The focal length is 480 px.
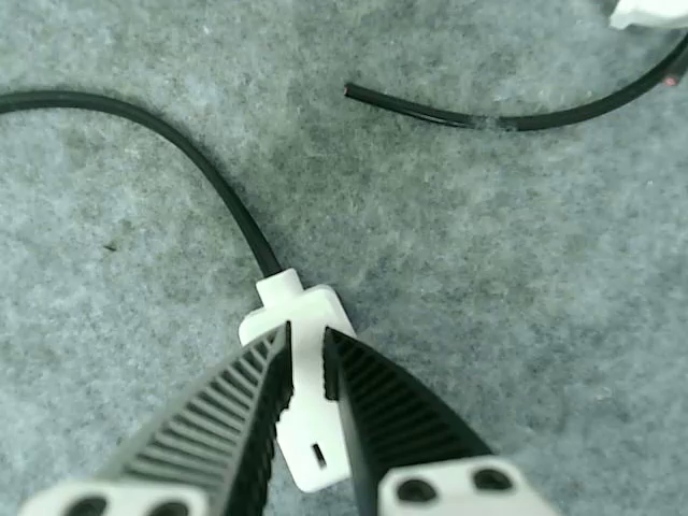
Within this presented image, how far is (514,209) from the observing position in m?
0.13

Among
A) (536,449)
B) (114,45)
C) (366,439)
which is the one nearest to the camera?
(366,439)

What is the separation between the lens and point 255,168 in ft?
0.42

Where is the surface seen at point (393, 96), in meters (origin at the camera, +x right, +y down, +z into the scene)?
(0.013, -0.042, 0.126)

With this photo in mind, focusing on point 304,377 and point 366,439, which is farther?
point 304,377

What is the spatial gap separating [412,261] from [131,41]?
0.09 meters

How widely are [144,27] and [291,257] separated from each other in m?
0.07

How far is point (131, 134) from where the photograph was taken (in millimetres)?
125

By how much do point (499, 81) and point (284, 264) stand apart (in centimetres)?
7.5

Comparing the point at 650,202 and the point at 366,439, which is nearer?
the point at 366,439

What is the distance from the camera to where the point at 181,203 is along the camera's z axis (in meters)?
0.13

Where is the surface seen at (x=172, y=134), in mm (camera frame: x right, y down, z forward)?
(-43, -31, 123)

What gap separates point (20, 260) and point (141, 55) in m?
0.06

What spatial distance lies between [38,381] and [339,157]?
0.10 meters

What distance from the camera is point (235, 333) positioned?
0.14m

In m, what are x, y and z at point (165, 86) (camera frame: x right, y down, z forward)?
(-0.045, -0.043, 0.122)

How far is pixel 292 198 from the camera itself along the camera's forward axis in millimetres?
130

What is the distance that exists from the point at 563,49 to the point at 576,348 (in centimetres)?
8.3

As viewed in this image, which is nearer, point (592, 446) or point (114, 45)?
point (114, 45)

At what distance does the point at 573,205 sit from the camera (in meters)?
0.14

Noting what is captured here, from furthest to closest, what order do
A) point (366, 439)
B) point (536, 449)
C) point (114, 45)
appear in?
1. point (536, 449)
2. point (114, 45)
3. point (366, 439)

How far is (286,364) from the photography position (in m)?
0.11

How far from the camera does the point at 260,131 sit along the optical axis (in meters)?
0.13
